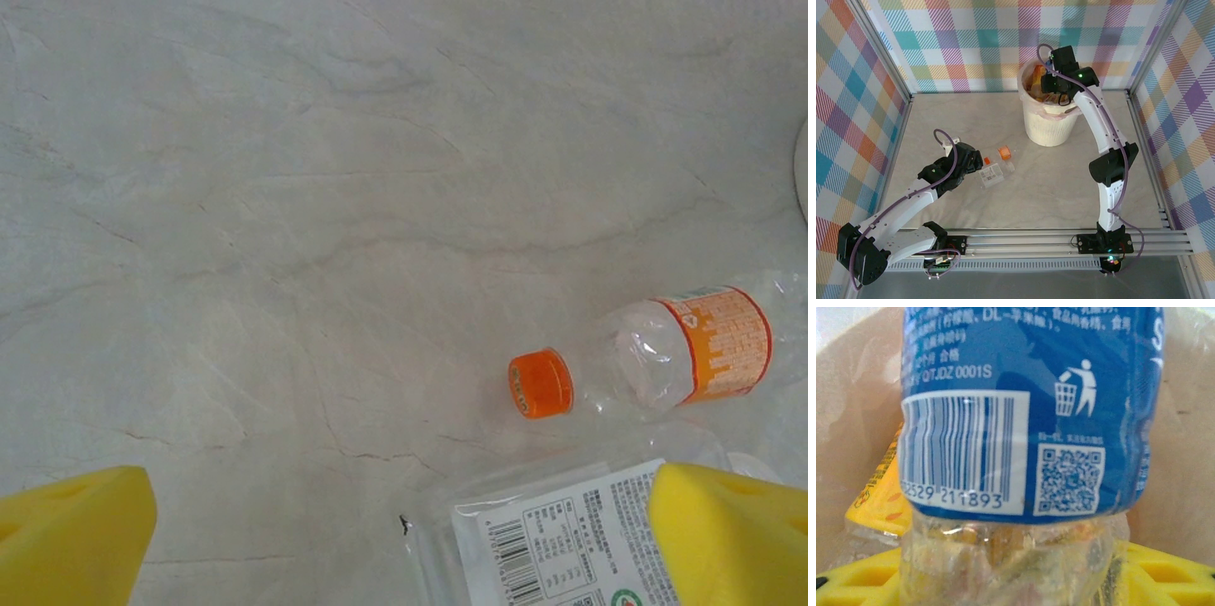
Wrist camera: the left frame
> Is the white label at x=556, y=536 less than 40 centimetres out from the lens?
Yes
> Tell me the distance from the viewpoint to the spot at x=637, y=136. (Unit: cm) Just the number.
33.0
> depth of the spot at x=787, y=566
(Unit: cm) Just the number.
6.2
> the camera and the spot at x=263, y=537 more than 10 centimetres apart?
Yes
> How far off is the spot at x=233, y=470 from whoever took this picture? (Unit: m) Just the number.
0.231
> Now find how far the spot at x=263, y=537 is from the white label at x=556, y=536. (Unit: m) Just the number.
0.128
